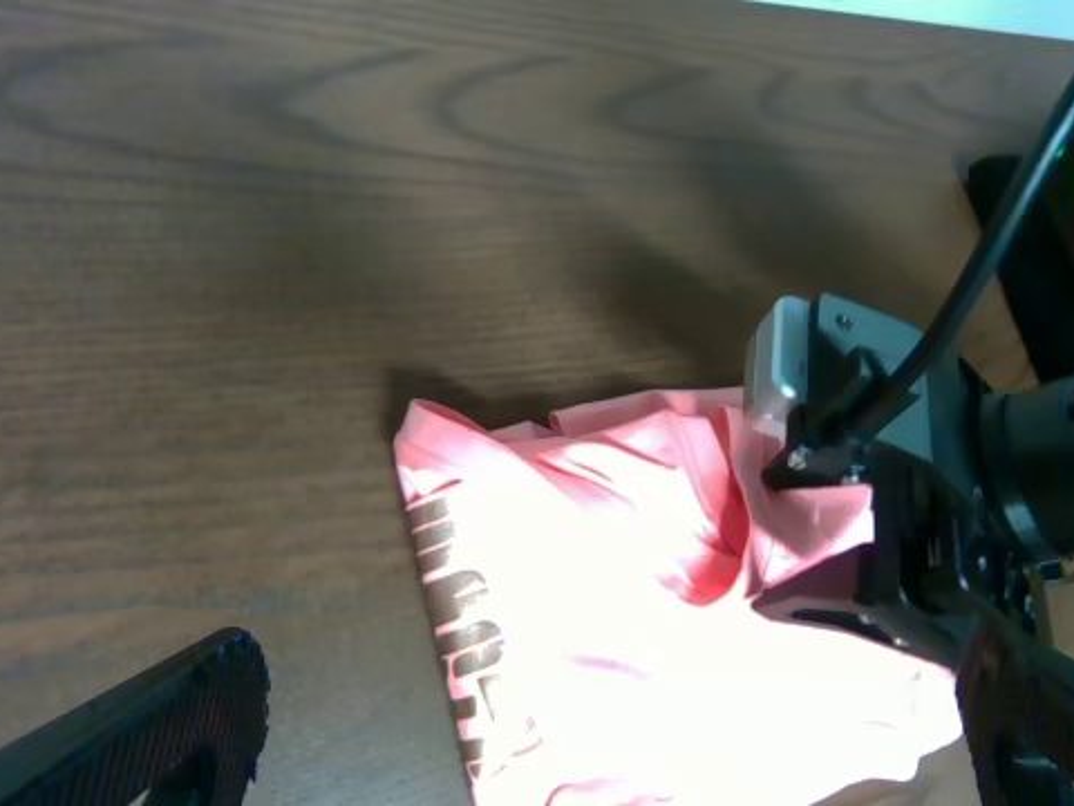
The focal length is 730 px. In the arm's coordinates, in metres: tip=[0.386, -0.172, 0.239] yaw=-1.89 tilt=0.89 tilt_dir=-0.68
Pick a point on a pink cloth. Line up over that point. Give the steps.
Pink cloth: pixel (605, 536)
Spot straight below the gripper: (358, 671)
Offset right in the picture ≈ 0.093 m
Offset up in the picture ≈ 0.057 m
Picture right, in the arm's axes = (cos(yaw), sin(yaw)) = (cos(-1.89), sin(-1.89)) = (-0.314, -0.949)
Picture up, in the arm's axes = (-sin(yaw), cos(yaw)) = (0.949, -0.314)
Move = offset right × picture right + offset up × picture up = 0.093 × (-0.314, -0.949) + 0.057 × (0.949, -0.314) = (0.025, -0.106) m
New position = tip + move = (0.386, -0.172) + (0.025, -0.106) = (0.411, -0.278) m
Length of the move = √(0.025² + (-0.106)²) = 0.109 m
Lined up already (within 0.02 m)? 0.109 ≥ 0.02, so no
